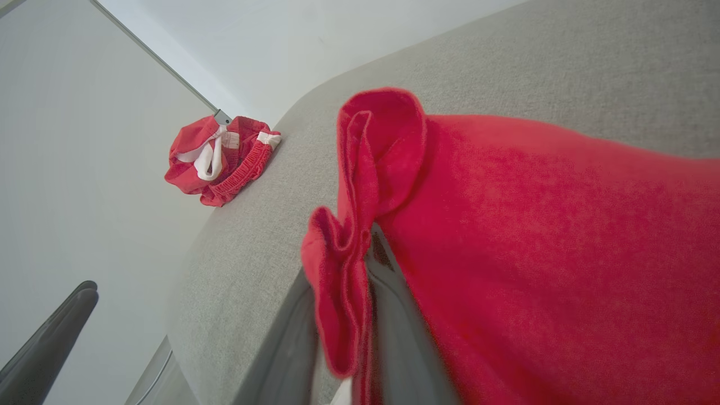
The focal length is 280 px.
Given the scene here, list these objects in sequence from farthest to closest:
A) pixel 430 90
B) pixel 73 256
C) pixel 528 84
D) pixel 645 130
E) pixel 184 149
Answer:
pixel 73 256 > pixel 184 149 > pixel 430 90 > pixel 528 84 > pixel 645 130

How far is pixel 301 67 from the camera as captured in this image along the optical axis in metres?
0.661

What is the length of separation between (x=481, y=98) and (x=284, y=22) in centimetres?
56.7

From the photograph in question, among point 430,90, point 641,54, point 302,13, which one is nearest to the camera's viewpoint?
point 641,54

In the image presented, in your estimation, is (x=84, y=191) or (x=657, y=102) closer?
(x=657, y=102)

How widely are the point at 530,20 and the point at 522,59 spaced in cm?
6.3

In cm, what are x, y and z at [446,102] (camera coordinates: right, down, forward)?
(6.9, -9.9, 22.3)

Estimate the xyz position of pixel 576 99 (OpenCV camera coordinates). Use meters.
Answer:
(0.117, -0.068, 0.147)

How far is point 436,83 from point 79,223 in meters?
0.972

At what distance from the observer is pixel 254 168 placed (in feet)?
1.188

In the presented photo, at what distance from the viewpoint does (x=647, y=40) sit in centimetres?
13.9

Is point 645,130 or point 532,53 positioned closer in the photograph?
point 645,130

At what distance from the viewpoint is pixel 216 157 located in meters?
0.362

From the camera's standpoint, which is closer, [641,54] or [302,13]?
[641,54]

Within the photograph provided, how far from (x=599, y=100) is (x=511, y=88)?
59mm

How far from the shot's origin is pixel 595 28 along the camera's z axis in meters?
0.169

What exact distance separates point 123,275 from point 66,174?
314 mm

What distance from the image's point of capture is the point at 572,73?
0.158 m

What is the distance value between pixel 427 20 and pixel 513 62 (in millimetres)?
340

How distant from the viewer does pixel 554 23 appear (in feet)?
0.659

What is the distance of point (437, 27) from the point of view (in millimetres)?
458

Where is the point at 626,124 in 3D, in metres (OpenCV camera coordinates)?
(0.122, -0.046, 0.122)

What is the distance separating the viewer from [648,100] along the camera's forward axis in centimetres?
12.0
